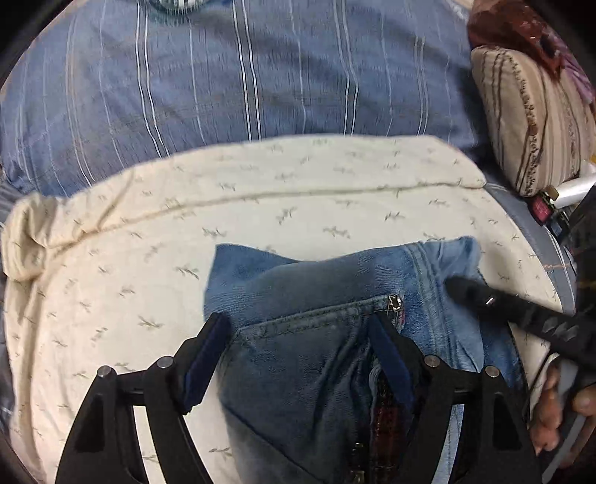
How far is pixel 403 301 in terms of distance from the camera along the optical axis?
11.0 centimetres

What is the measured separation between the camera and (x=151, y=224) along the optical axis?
21.7 centimetres

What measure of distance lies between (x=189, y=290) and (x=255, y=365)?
99 mm

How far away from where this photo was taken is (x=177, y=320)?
15.5 centimetres

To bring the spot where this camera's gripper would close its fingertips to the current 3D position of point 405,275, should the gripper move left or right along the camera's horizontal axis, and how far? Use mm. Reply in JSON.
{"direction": "right", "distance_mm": 59}

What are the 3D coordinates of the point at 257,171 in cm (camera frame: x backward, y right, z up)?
(-25.8, -4.7, 10.1)

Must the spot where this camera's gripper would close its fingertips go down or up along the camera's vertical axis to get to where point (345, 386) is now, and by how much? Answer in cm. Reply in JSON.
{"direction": "down", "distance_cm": 2.7}

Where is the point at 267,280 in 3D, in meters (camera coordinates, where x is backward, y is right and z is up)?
(-0.118, -0.015, -0.013)

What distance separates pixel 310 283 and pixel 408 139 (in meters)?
0.36

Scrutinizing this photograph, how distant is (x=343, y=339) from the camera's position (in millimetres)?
103

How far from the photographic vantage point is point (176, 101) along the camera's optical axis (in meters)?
0.23

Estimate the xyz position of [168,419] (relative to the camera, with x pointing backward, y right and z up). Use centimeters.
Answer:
(-4.5, -3.7, -4.7)

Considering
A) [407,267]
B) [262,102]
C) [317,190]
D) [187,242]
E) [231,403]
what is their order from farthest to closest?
[262,102] → [317,190] → [187,242] → [407,267] → [231,403]

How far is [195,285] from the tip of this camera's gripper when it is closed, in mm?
94

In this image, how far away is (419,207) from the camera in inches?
9.14

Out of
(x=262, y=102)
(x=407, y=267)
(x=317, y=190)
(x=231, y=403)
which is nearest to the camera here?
(x=231, y=403)

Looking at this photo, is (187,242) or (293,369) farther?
(187,242)

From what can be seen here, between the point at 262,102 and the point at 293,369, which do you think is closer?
the point at 293,369

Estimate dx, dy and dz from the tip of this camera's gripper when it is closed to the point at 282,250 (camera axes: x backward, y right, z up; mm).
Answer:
(-66, -12, 39)

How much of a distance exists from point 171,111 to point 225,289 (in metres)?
0.28

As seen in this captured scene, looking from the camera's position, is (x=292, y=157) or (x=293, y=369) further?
(x=292, y=157)

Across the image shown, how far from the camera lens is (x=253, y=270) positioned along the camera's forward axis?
0.13 metres

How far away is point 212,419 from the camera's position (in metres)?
0.12

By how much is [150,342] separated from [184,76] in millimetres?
328

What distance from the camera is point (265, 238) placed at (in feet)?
0.67

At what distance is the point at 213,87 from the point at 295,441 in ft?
1.24

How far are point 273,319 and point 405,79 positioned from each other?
435 millimetres
